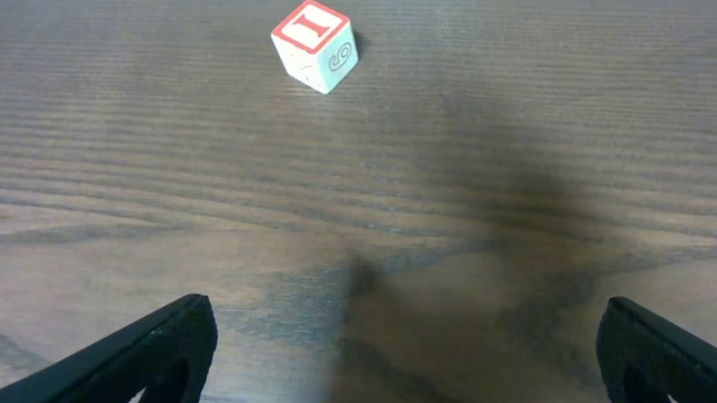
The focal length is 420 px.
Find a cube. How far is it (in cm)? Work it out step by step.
Position in the image: (314, 41)
Opposite edges: (289, 16), (347, 74)
Size in the image = √((347 − 289)² + (74 − 16)²) = 82 px
Real size ≈ 4.1 cm
Distance from the camera = focal length × real size / size in the image = 420 × 4.1 / 82 = 21.0 cm
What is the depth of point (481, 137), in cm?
20.8
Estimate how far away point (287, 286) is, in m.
0.18
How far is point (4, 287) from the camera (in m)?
0.19
